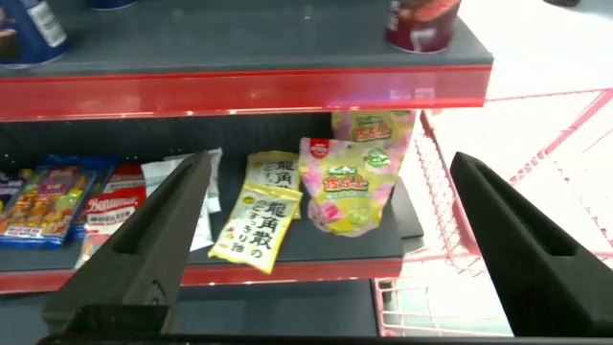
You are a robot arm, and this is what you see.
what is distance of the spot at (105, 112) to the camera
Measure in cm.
Approximately 30.7 cm.

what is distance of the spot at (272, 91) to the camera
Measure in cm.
Approximately 30.2 cm.

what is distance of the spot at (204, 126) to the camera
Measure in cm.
Approximately 71.9 cm.

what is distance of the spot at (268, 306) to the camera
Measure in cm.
Approximately 92.8 cm.

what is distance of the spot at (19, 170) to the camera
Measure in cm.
Approximately 76.3 cm.

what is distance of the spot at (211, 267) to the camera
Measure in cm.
Approximately 60.1 cm.

